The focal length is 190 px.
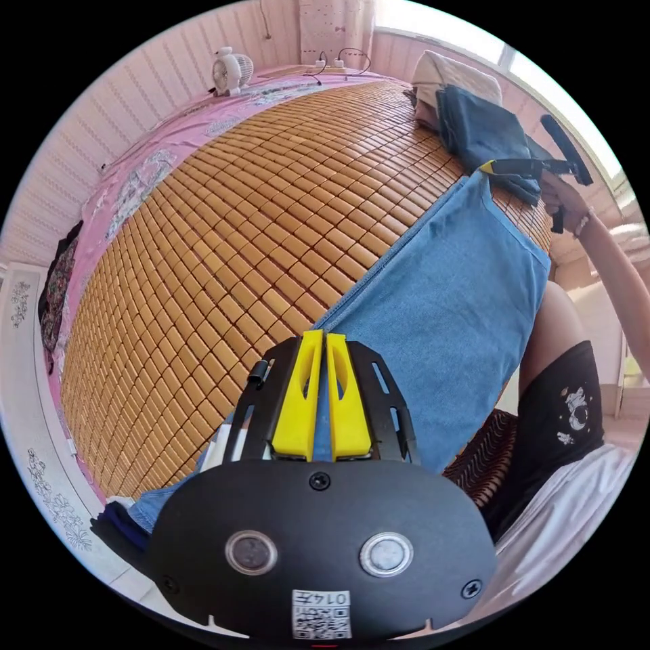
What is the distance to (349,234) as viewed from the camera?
0.235 m

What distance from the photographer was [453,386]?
205 millimetres

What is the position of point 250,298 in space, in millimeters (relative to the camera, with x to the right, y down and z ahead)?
(-97, -41, 223)

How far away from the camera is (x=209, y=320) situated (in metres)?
0.219

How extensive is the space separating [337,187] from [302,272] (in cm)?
16.0

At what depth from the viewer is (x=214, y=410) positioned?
0.202m

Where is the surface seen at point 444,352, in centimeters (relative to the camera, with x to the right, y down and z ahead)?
(14.5, 2.6, 21.1)

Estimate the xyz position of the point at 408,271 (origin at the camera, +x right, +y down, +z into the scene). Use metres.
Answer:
(0.104, -0.078, 0.227)

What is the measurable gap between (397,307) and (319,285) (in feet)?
0.325

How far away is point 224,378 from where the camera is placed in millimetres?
210

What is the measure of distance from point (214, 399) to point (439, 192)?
0.465 m

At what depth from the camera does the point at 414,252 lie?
8.96 inches

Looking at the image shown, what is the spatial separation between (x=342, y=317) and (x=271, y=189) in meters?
0.239

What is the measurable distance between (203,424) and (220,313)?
0.147m

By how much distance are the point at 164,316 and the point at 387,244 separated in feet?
1.097

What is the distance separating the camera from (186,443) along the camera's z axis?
0.194m

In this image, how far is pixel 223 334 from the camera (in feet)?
0.711

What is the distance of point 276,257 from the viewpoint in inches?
9.10
